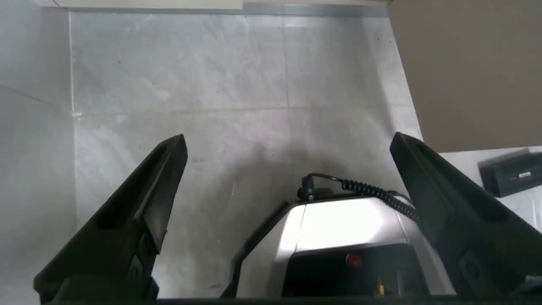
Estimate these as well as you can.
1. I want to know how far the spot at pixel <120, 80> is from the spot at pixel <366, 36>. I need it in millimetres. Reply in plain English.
distance from the spot at pixel <120, 80> to the spot at pixel <366, 36> is roughly 707 mm
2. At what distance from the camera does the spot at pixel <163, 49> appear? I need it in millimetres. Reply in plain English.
From the viewpoint of this photo, the spot at pixel <163, 49> is 730 mm away.
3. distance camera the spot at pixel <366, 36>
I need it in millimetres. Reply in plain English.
The spot at pixel <366, 36> appears at a camera distance of 821 mm.
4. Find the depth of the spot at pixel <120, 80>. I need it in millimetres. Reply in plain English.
From the lens, the spot at pixel <120, 80> is about 713 mm away.
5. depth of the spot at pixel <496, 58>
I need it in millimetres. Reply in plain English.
The photo places the spot at pixel <496, 58> at a depth of 475 mm.
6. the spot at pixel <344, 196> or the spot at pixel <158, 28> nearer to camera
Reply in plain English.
Of the spot at pixel <344, 196> and the spot at pixel <158, 28>, the one in front from the camera's view is the spot at pixel <344, 196>.
